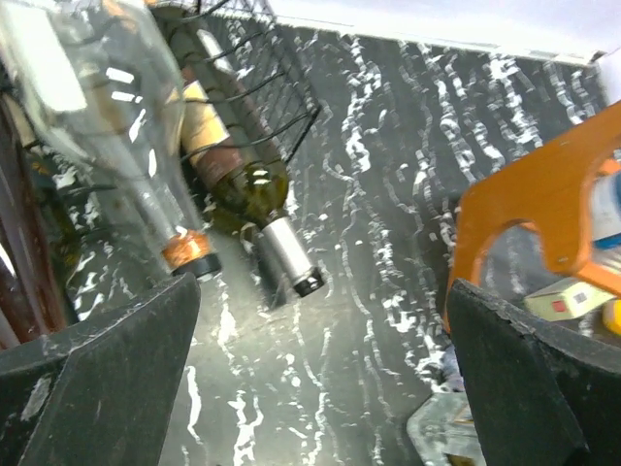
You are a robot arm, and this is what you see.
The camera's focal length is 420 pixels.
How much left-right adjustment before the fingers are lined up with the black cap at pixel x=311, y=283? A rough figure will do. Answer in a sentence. The off-center distance of the black cap at pixel x=311, y=283 from the gripper centerline is 10 millimeters to the left.
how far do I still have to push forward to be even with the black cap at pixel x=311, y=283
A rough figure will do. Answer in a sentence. Only counting the approach direction, the black cap at pixel x=311, y=283 is forward of the fingertip plane by 122 millimeters.
